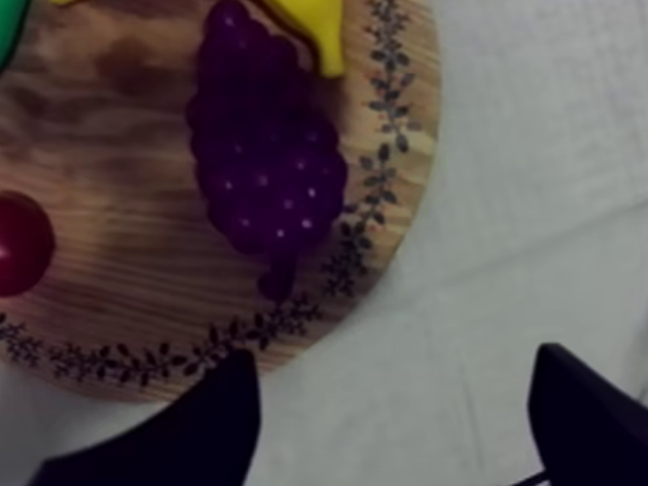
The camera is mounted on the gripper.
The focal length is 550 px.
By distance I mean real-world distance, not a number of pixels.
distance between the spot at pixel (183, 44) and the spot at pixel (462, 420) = 10.6 inches
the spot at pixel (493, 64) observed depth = 10.8 inches
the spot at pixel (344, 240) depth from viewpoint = 10.9 inches
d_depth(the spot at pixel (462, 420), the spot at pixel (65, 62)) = 2.6 inches
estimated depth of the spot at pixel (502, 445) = 12.8 inches
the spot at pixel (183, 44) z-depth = 10.1 inches
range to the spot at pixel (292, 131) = 8.8 inches
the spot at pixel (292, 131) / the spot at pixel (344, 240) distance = 2.9 inches
